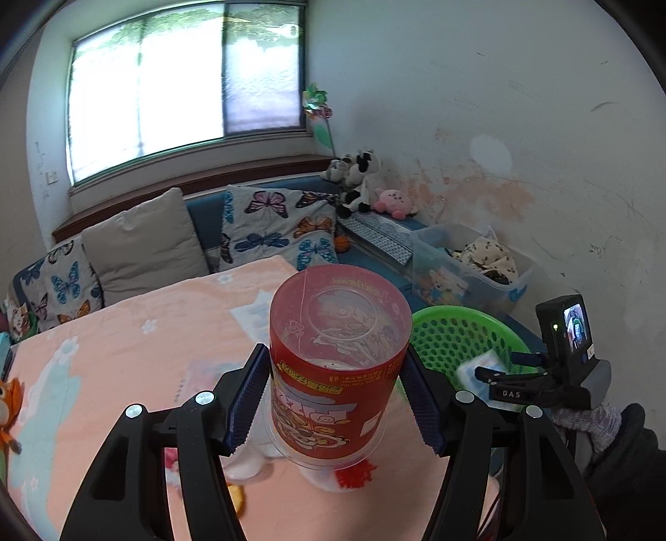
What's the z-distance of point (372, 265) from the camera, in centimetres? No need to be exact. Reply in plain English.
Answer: From where the picture was taken, point (372, 265) is about 120 centimetres away.
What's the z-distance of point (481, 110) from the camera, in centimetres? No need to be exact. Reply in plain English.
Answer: From where the picture was taken, point (481, 110) is about 70 centimetres away.
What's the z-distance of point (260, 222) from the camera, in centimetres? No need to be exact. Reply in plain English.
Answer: From where the picture was taken, point (260, 222) is about 116 centimetres away.
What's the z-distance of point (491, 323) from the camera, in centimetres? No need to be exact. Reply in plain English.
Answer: From where the picture was taken, point (491, 323) is about 42 centimetres away.
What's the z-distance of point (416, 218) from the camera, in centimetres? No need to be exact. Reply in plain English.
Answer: From where the picture was taken, point (416, 218) is about 123 centimetres away.
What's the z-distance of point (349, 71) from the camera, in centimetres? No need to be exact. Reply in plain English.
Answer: From where the picture was taken, point (349, 71) is about 123 centimetres away.
